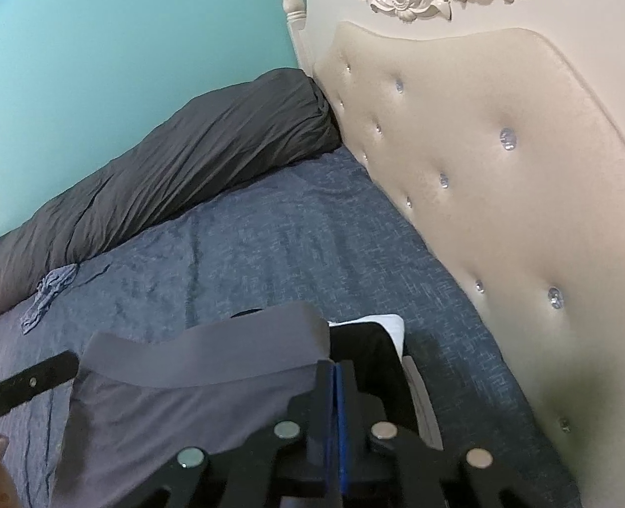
* **dist the waistband @ (x=214, y=354) to the point at (x=498, y=378) (cm):** 30.2
* **the point at (x=498, y=378) depth from viewpoint (cm):** 28.0
* **nearer of the waistband @ (x=214, y=354) and the point at (x=340, y=38):** waistband @ (x=214, y=354)
* **distance camera to the point at (x=249, y=282) (cm):** 54.3
* **the point at (x=93, y=212) camera range (cm):** 76.0
